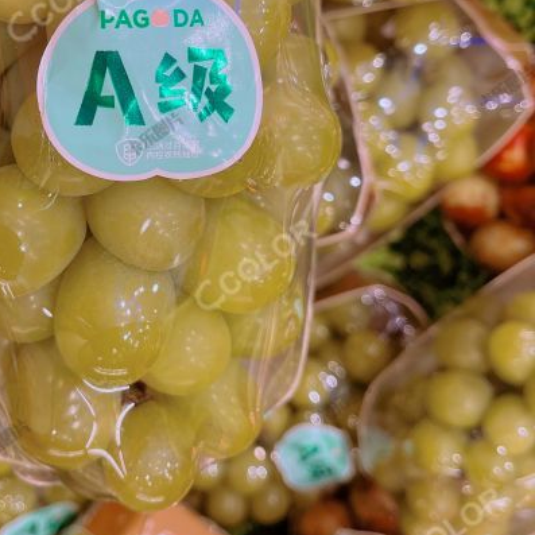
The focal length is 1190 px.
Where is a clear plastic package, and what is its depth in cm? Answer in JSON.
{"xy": [112, 96], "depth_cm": 25.6}
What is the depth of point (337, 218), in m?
0.371
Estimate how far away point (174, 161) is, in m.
0.257
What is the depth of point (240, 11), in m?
0.260
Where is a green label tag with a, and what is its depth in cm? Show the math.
Location: (150, 80)
Edge pixels: (37, 90), (258, 72)
Size in pixels = √((258 − 37)² + (90 − 72)²) = 222 px
Real size ≈ 4.8 cm
Distance = focal length × real size ÷ size in pixels = 1190 × 4.8 ÷ 222 = 25.7 cm
